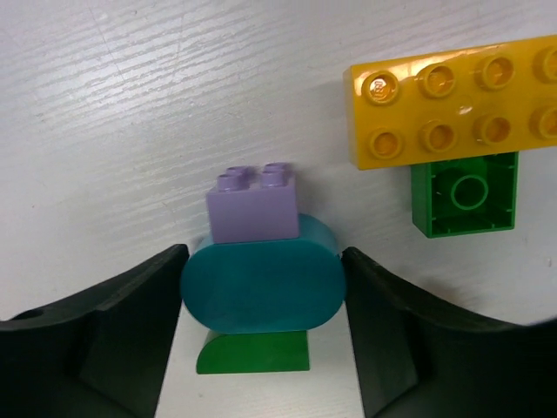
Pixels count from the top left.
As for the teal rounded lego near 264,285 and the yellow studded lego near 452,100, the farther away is the teal rounded lego.
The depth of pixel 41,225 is 6.2 inches.
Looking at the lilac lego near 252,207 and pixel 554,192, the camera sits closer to the lilac lego near 252,207.
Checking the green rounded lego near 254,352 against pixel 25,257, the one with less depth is the green rounded lego near 254,352.
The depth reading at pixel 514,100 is 3.8 inches.
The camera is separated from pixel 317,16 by 5.0 inches.
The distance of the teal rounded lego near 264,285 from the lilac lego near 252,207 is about 1.2 inches.
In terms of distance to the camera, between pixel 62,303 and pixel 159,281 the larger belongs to pixel 159,281.
